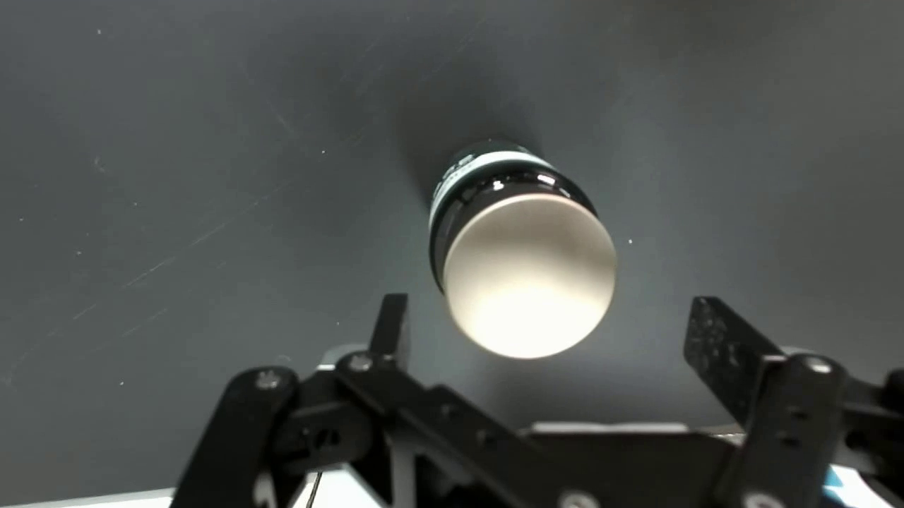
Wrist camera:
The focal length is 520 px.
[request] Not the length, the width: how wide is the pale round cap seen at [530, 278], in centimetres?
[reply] Roughly 5.2 centimetres.
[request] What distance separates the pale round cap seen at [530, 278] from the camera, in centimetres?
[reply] Roughly 15.7 centimetres.
